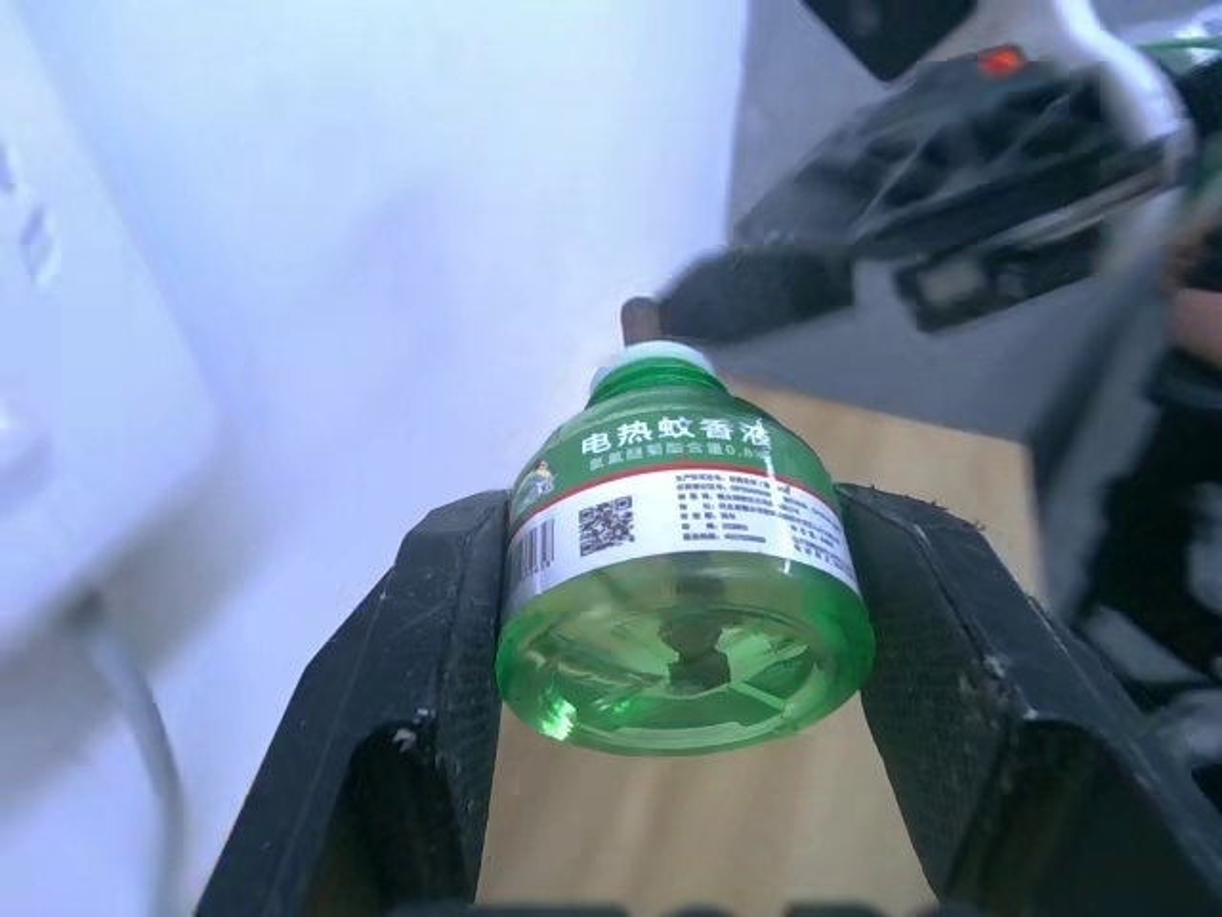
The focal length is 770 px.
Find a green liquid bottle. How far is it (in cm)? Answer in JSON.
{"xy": [680, 575], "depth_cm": 6.9}
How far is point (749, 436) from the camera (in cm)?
8.2
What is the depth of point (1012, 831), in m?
0.062
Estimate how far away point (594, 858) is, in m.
0.316
